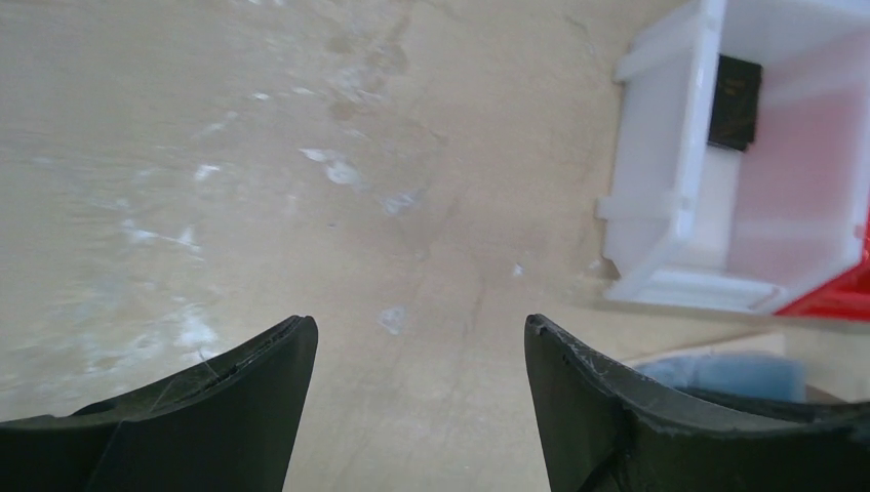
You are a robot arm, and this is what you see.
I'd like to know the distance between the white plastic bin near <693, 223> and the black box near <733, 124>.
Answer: I get 7.1 cm.
